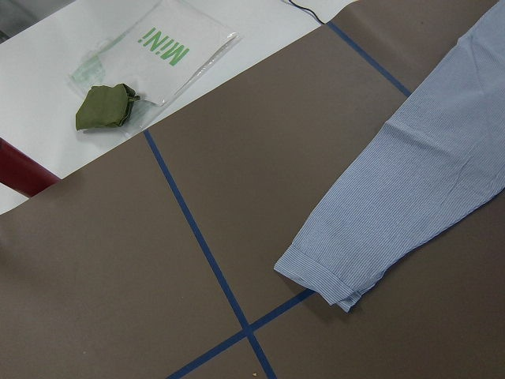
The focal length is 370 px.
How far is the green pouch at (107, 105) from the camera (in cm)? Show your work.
True size ≈ 12.4 cm
Opposite edges: (80, 108), (132, 104)
Apparent size = √((132 − 80)² + (108 − 104)²) = 52 px
Depth = focal length × true size ÷ apparent size = 370 × 12.4 ÷ 52 = 88.2 cm
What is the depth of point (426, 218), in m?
0.501
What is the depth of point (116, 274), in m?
0.562
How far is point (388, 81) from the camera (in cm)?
61.0
